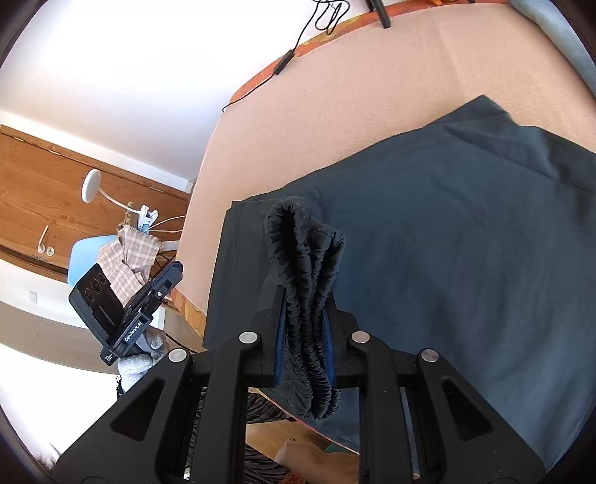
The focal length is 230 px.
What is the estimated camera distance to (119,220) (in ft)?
3.89

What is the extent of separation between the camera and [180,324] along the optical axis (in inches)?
51.96

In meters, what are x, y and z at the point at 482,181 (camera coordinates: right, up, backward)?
(0.125, 0.036, -0.116)

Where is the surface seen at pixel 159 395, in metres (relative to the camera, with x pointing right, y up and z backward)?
(-0.045, -0.052, -0.050)

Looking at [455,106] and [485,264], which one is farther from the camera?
[455,106]

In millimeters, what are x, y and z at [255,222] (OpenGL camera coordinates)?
(-52, 15, -272)

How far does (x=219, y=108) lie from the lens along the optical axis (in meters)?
0.72

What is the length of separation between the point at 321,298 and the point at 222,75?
712mm

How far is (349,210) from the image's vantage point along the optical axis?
0.642 ft

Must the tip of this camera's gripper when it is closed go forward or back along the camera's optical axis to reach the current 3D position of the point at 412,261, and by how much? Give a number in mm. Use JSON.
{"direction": "forward", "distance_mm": 22}

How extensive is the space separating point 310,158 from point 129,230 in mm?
763

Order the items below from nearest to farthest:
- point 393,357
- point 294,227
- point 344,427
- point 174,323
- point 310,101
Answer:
point 393,357, point 294,227, point 344,427, point 310,101, point 174,323

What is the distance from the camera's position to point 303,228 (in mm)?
97

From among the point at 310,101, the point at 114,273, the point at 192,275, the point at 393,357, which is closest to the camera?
the point at 393,357

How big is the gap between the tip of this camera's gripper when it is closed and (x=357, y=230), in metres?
0.09

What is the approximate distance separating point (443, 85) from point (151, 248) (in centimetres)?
89.6

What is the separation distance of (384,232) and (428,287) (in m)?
0.06

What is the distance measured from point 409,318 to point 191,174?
1.73m

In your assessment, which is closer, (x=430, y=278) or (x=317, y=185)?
(x=430, y=278)

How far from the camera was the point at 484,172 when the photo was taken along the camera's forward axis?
115 millimetres

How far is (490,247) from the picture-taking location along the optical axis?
0.11 meters

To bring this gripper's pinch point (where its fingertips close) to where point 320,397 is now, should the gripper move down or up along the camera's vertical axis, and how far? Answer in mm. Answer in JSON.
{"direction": "down", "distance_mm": 55}

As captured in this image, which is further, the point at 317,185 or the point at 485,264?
the point at 317,185

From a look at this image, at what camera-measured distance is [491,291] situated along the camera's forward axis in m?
0.11

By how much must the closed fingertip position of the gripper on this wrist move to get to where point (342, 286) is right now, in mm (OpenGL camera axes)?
(35, -7, -59)

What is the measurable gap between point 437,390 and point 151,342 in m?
0.33

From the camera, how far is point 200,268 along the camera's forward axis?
41.1cm
